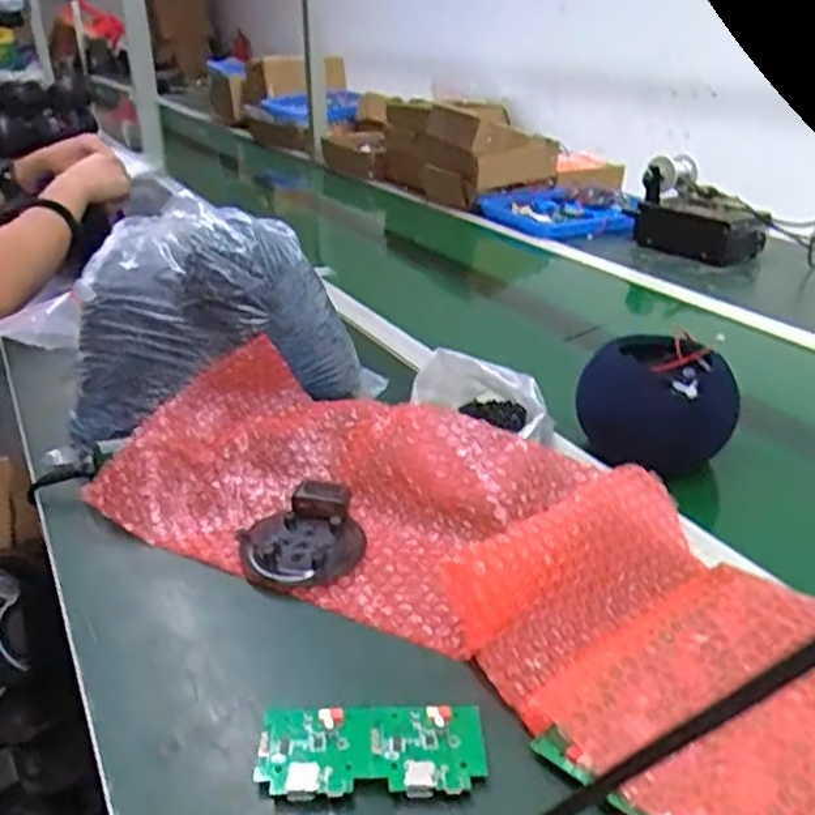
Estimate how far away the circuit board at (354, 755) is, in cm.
40.2
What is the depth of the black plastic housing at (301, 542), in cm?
55.8
